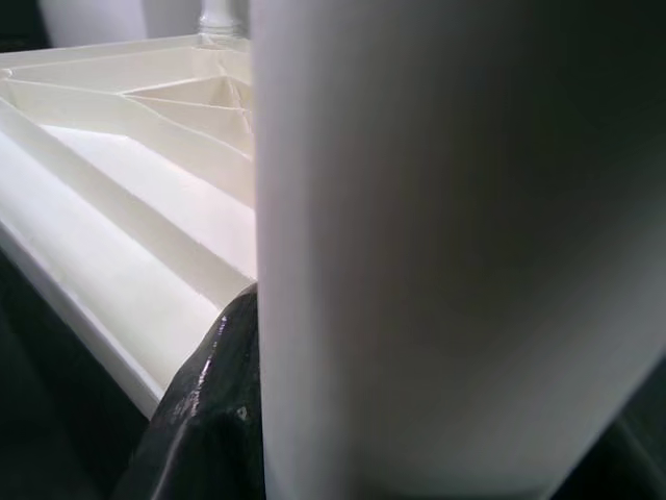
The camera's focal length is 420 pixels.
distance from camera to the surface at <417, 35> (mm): 42
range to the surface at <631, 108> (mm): 44
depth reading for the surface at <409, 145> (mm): 45
